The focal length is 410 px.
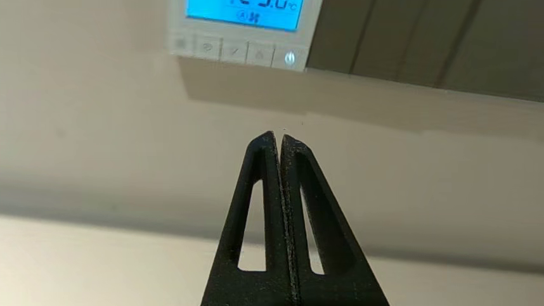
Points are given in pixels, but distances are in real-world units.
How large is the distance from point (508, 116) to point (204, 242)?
26.2cm

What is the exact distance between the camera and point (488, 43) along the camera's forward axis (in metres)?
0.256

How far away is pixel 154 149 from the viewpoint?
0.331m

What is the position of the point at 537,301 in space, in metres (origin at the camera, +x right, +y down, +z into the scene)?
(0.238, 0.134, 0.380)

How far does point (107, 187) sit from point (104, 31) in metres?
0.152

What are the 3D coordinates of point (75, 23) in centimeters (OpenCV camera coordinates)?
(-12.8, -8.4, 26.0)

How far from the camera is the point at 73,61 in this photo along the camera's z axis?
0.277 meters

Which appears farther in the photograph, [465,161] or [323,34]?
[465,161]

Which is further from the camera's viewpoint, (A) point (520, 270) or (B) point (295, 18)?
(A) point (520, 270)

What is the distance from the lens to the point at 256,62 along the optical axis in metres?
0.260

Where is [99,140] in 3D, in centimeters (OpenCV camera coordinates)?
(-13.9, -1.0, 32.4)

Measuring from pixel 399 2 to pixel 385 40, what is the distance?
23 mm

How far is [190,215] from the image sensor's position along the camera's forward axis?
0.383m

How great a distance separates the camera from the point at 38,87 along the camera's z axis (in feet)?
0.954

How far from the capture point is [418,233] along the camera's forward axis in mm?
400

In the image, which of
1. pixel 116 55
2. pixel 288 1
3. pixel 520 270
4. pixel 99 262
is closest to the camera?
pixel 288 1

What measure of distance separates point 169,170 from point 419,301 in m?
0.242

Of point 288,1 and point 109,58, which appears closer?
point 288,1

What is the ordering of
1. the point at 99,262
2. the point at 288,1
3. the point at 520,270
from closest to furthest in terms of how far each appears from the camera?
1. the point at 288,1
2. the point at 99,262
3. the point at 520,270

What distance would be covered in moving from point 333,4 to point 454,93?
0.117 metres

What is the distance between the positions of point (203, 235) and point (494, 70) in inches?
10.69

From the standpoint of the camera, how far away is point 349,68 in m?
0.265

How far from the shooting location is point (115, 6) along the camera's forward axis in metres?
0.253
